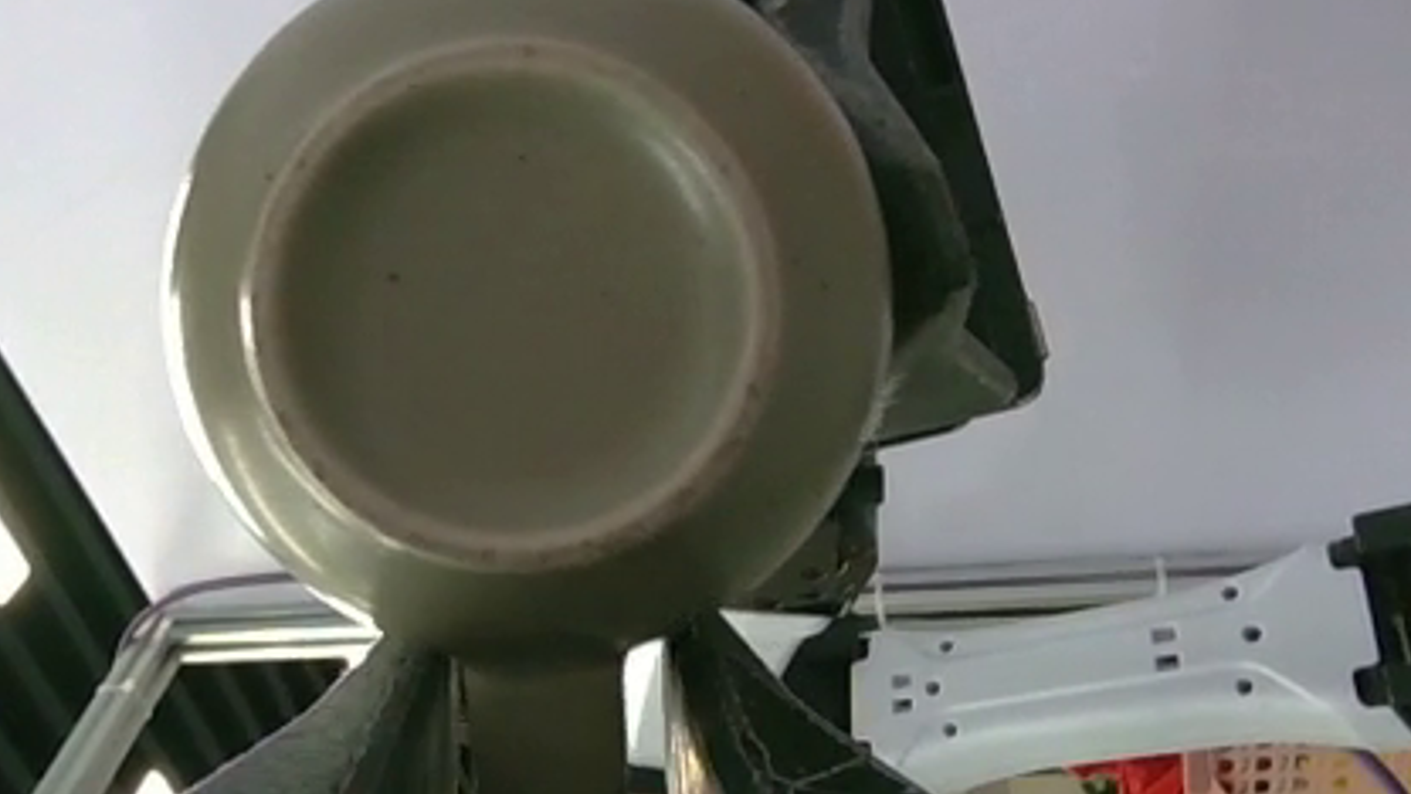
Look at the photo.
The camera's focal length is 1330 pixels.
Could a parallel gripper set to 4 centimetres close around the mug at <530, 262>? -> no
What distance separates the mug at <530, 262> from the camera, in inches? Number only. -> 3.8
